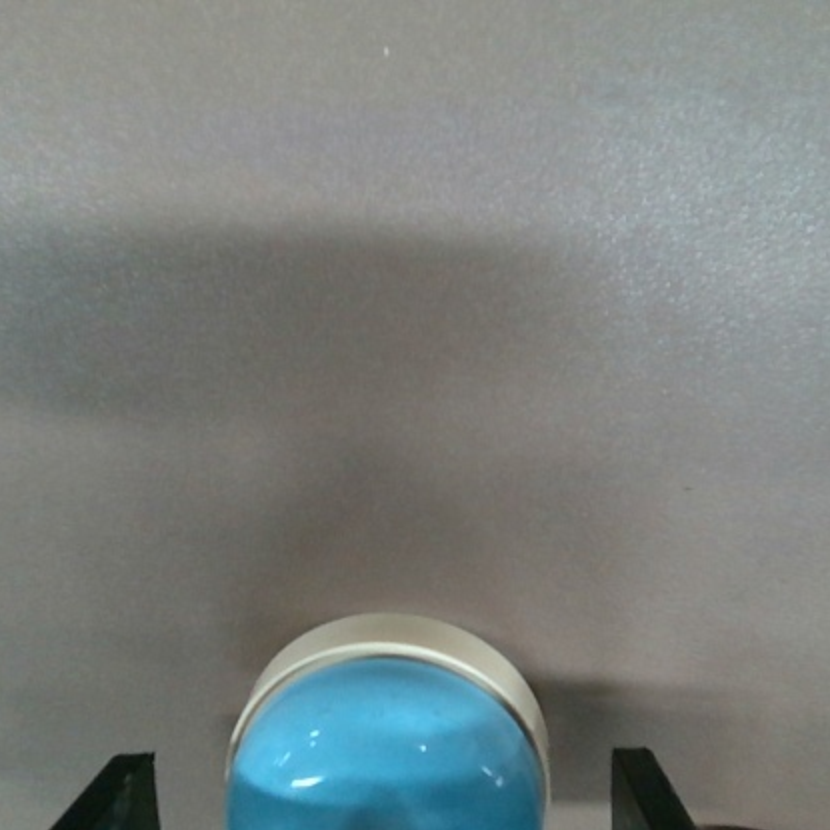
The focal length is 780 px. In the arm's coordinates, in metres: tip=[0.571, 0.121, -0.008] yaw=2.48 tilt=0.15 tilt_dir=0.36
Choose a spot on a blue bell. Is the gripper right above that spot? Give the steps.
Blue bell: pixel (387, 789)
Where the gripper would land: (383, 764)
Offset right in the picture ~ 0.006 m
Offset up in the picture ~ 0.020 m (measured in the arm's xy plane; from this camera angle, the point appears below the landing spot)
Picture right, in the arm's axes = (cos(yaw), sin(yaw)) = (cos(2.48), sin(2.48)) = (-0.789, 0.614)
Picture up, in the arm's axes = (-sin(yaw), cos(yaw)) = (-0.614, -0.789)
Move = offset right * picture right + offset up * picture up = 0.006 * (-0.789, 0.614) + 0.020 * (-0.614, -0.789) = (-0.017, -0.012) m
Target = tip + move = (0.571, 0.121) + (-0.017, -0.012) = (0.554, 0.109) m
Length of the move = sqrt((-0.017)**2 + (-0.012)**2) = 0.021 m
Lined up (within 0.02 m)? 0.021 >= 0.02, so no
